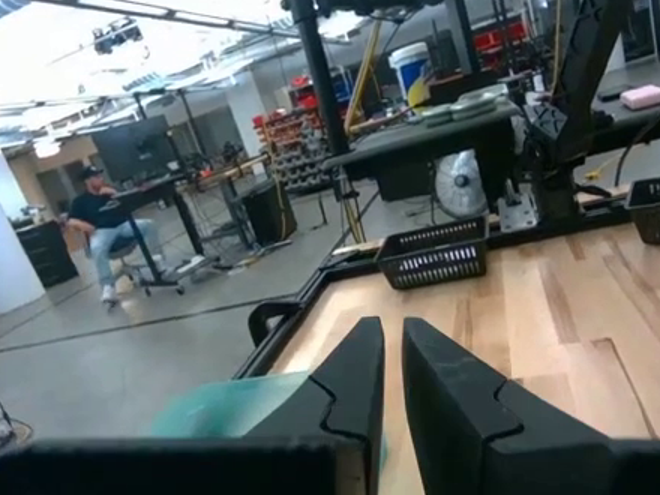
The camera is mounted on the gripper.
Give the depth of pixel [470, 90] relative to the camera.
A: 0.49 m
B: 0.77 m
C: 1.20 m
C
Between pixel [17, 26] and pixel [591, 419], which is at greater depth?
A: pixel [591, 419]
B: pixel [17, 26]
B
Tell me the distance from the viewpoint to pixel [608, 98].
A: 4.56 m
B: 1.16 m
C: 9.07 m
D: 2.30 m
B
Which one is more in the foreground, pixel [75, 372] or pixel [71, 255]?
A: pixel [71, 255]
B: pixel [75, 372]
B
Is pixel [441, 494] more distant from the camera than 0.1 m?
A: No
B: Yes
A
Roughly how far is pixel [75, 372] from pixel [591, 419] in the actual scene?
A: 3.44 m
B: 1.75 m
A
